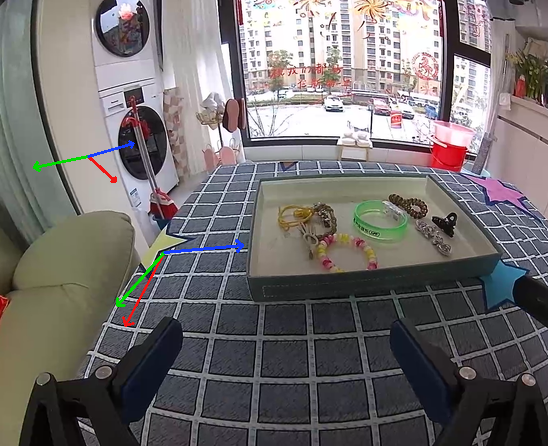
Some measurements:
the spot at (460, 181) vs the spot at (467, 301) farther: spot at (460, 181)
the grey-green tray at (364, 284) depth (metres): 0.212
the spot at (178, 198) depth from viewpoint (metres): 1.714
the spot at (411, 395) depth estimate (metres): 0.132
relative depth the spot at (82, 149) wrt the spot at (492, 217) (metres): 0.394
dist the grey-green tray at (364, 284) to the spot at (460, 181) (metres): 0.408
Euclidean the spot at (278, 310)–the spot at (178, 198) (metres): 1.671
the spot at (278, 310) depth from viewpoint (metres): 0.218
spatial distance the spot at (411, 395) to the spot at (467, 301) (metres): 0.124
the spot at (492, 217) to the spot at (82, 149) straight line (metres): 1.178
